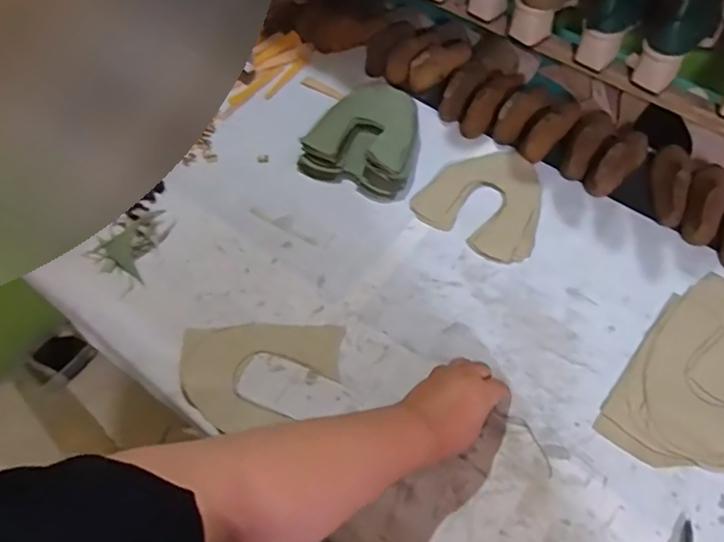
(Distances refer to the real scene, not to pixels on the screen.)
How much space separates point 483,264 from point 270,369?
0.30 m

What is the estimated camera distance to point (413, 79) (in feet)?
3.05

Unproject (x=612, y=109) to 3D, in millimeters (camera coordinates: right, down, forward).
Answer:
(481, -310, 1045)

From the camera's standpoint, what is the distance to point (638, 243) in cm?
74.9

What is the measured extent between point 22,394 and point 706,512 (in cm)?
167.5

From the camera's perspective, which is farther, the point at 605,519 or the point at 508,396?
the point at 508,396

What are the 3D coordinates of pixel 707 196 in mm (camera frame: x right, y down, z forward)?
(454, -98, 713)

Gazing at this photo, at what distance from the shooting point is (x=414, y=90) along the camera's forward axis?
93.8cm

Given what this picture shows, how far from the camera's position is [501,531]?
60.7cm

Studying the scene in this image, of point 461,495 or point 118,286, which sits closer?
point 461,495

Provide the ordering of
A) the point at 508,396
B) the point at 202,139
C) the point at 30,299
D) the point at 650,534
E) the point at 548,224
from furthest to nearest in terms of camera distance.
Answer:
1. the point at 30,299
2. the point at 202,139
3. the point at 548,224
4. the point at 508,396
5. the point at 650,534

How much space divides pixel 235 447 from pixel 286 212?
48.0 centimetres

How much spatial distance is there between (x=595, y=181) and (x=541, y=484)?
1.327 feet

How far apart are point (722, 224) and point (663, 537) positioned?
1.313 ft

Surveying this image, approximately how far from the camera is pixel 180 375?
2.453 ft

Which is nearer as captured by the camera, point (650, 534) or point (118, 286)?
point (650, 534)

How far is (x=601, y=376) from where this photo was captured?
665 mm

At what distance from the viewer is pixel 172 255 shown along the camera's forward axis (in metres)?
0.84

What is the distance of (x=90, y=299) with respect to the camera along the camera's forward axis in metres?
0.80

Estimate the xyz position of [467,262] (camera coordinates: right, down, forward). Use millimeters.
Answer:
(142, -13, 764)

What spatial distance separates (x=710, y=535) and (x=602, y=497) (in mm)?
104

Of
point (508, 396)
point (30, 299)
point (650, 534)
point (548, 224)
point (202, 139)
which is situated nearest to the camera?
point (650, 534)

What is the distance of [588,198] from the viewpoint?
789mm
